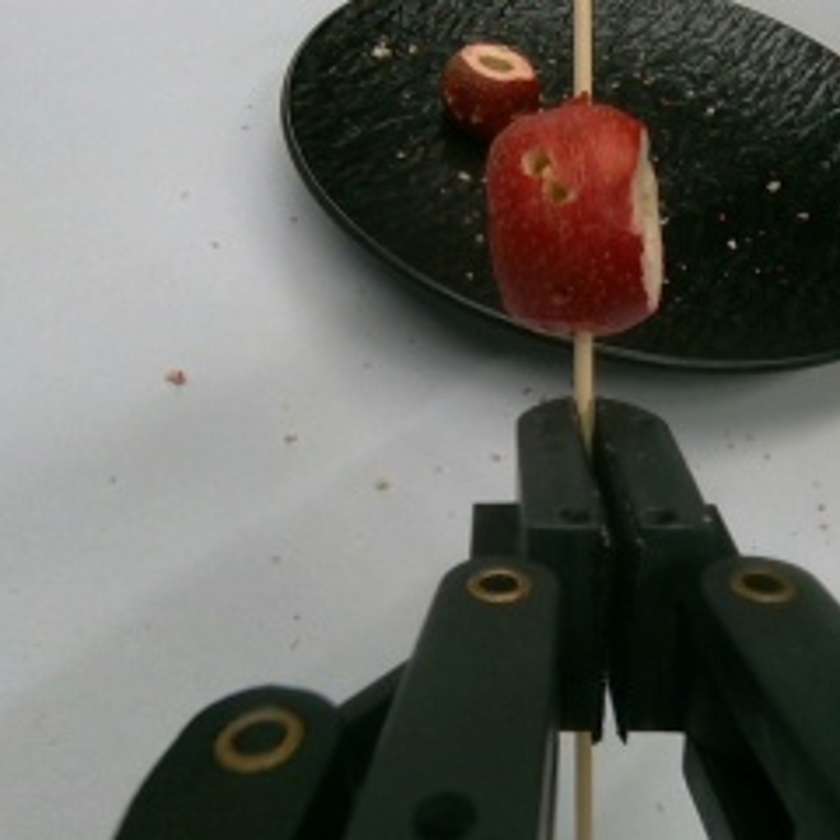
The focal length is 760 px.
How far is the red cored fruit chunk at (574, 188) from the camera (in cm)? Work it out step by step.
Actual span ≈ 2.5 cm
Edge pixels: (574, 99), (574, 330)
Span in the image = 330 - 99 = 231 px
Depth = focal length · actual span / span in the image = 760 · 2.5 / 231 = 8.2 cm
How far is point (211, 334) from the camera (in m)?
0.19
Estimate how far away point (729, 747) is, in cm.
6.8
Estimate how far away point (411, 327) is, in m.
0.20
